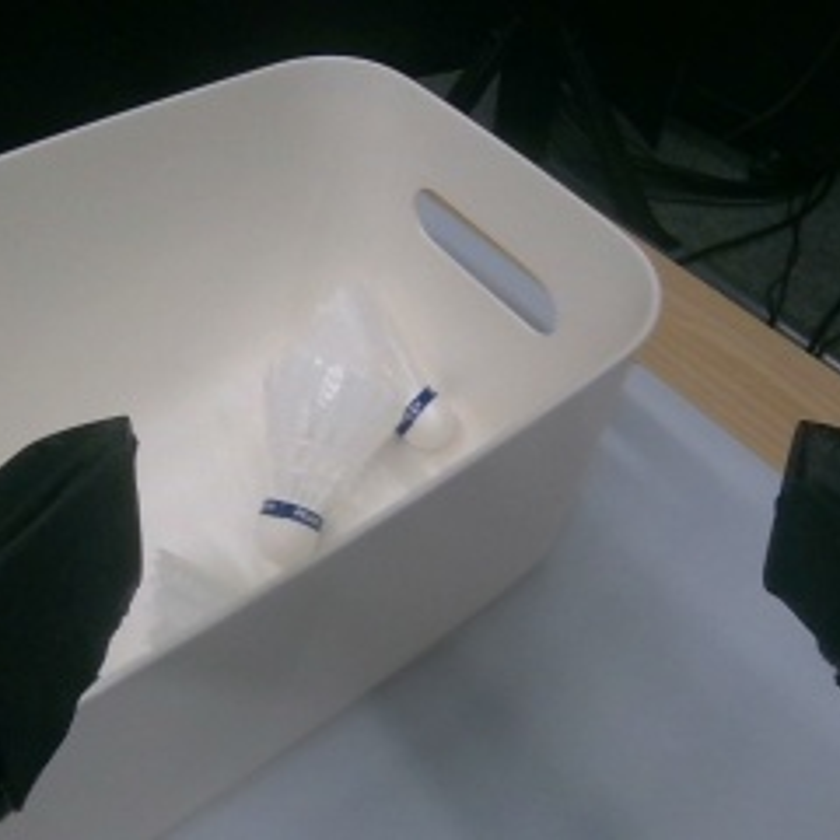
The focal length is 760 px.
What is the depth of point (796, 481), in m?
0.086
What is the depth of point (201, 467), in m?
0.349
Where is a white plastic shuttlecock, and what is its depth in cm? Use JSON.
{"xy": [334, 397], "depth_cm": 35.3}
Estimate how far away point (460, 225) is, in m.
0.326
